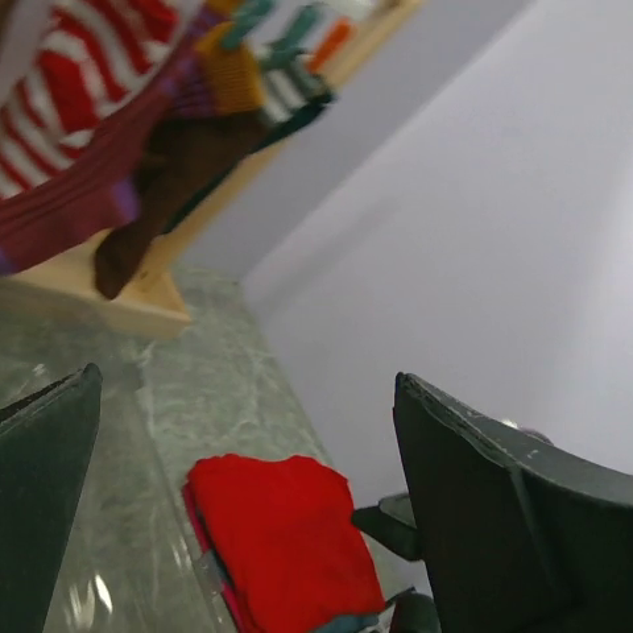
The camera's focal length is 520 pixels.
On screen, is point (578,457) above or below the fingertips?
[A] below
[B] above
[A]
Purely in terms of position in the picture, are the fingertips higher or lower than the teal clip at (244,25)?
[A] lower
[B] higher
[A]
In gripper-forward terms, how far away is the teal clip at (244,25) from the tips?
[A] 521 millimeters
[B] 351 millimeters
[B]
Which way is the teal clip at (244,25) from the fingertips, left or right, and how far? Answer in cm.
1.6 centimeters left
